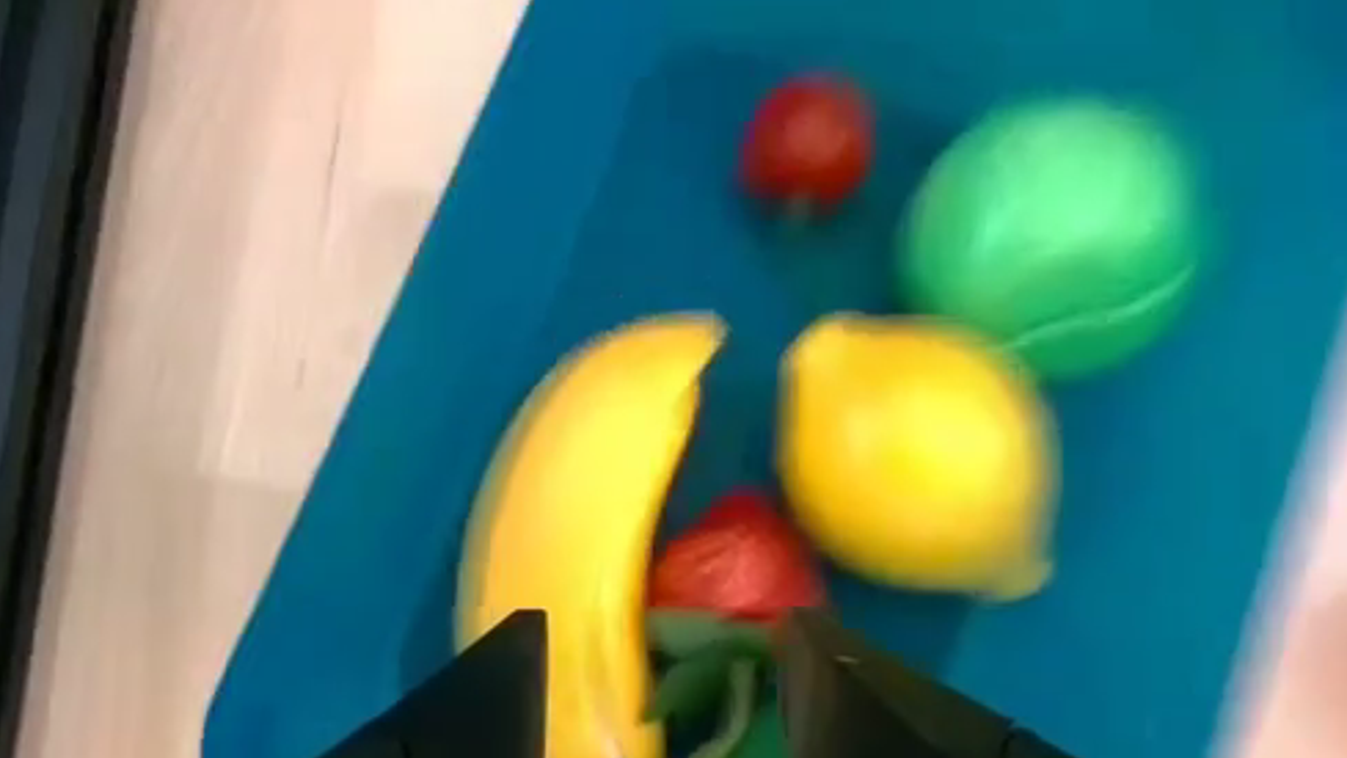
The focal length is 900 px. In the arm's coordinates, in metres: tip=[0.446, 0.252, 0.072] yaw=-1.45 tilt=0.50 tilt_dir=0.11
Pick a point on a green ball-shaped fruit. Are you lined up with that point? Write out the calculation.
Green ball-shaped fruit: pixel (1053, 235)
Going straight down, the gripper lands at: (649, 645)
Gap right in the image ~ 0.066 m
Gap up in the image ~ 0.065 m
Image right, in the arm's axes = (cos(yaw), sin(yaw)) = (cos(-1.45), sin(-1.45)) = (0.121, -0.993)
Image up, in the arm's axes = (-sin(yaw), cos(yaw)) = (0.993, 0.121)
Move = gap right * image right + gap up * image up = 0.066 * (0.121, -0.993) + 0.065 * (0.993, 0.121) = (0.073, -0.058) m
Target = tip + move = (0.446, 0.252) + (0.073, -0.058) = (0.519, 0.194) m
Length of the move = sqrt(0.073**2 + (-0.058)**2) = 0.093 m
Lined up (within 0.02 m)? 0.093 >= 0.02, so no
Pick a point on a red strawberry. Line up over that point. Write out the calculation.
Red strawberry: pixel (734, 569)
Going straight down, the gripper lands at: (649, 645)
Gap right in the image ~ 0.015 m
Gap up in the image ~ 0.012 m
Image right, in the arm's axes = (cos(yaw), sin(yaw)) = (cos(-1.45), sin(-1.45)) = (0.121, -0.993)
Image up, in the arm's axes = (-sin(yaw), cos(yaw)) = (0.993, 0.121)
Move = gap right * image right + gap up * image up = 0.015 * (0.121, -0.993) + 0.012 * (0.993, 0.121) = (0.014, -0.013) m
Target = tip + move = (0.446, 0.252) + (0.014, -0.013) = (0.460, 0.239) m
Length of the move = sqrt(0.014**2 + (-0.013)**2) = 0.019 m
Lined up already (within 0.02 m)? 0.019 < 0.02, so yes
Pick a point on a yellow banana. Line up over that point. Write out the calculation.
Yellow banana: pixel (563, 516)
Going straight down, the gripper lands at: (649, 645)
Gap right in the image ~ -0.014 m
Gap up in the image ~ 0.021 m
Image right, in the arm's axes = (cos(yaw), sin(yaw)) = (cos(-1.45), sin(-1.45)) = (0.121, -0.993)
Image up, in the arm's axes = (-sin(yaw), cos(yaw)) = (0.993, 0.121)
Move = gap right * image right + gap up * image up = -0.014 * (0.121, -0.993) + 0.021 * (0.993, 0.121) = (0.019, 0.016) m
Target = tip + move = (0.446, 0.252) + (0.019, 0.016) = (0.465, 0.268) m
Length of the move = sqrt(0.019**2 + 0.016**2) = 0.025 m
Lined up already (within 0.02 m)? 0.025 >= 0.02, so no
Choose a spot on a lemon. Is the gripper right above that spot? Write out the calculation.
Lemon: pixel (918, 431)
Going straight down, the gripper lands at: (649, 645)
Gap right in the image ~ 0.043 m
Gap up in the image ~ 0.033 m
Image right, in the arm's axes = (cos(yaw), sin(yaw)) = (cos(-1.45), sin(-1.45)) = (0.121, -0.993)
Image up, in the arm's axes = (-sin(yaw), cos(yaw)) = (0.993, 0.121)
Move = gap right * image right + gap up * image up = 0.043 * (0.121, -0.993) + 0.033 * (0.993, 0.121) = (0.038, -0.039) m
Target = tip + move = (0.446, 0.252) + (0.038, -0.039) = (0.484, 0.213) m
Length of the move = sqrt(0.038**2 + (-0.039)**2) = 0.054 m
Lined up (within 0.02 m)? 0.054 >= 0.02, so no
